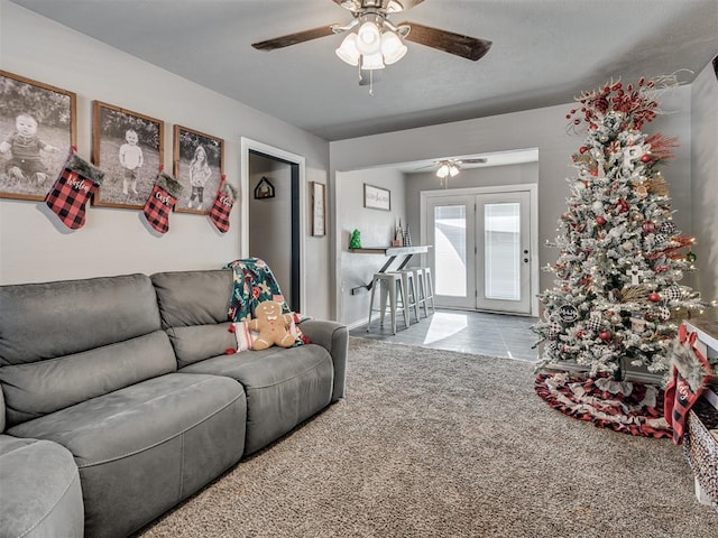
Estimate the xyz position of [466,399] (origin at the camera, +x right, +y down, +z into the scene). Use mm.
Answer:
(791, 965, 2795)

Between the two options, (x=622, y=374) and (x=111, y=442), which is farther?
(x=622, y=374)

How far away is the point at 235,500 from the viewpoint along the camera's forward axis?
5.55 feet

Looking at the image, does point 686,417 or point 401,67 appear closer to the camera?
point 686,417

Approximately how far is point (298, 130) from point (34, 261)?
2825 mm

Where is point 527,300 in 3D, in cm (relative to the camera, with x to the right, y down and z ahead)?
(268, 51, 601)

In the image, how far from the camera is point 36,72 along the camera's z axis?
2.09 m

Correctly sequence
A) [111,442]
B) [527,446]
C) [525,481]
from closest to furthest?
1. [111,442]
2. [525,481]
3. [527,446]

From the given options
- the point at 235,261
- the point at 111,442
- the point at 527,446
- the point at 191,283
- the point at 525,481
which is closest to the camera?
the point at 111,442

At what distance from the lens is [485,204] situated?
247 inches

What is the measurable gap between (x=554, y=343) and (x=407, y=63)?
91.0 inches

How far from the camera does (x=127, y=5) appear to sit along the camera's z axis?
2.01 metres

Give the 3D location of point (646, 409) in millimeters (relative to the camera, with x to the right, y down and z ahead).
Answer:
(1916, 937, 2521)

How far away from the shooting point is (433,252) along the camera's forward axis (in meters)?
6.84

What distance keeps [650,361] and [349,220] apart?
11.8 ft

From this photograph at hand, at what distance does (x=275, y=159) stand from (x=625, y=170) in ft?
10.1

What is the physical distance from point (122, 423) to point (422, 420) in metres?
1.70

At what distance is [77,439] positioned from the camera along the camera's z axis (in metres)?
1.37

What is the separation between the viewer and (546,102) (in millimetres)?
3398

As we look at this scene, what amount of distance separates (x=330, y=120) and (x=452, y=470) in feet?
10.9

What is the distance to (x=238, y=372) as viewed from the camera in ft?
6.82

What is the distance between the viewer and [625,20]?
2125mm
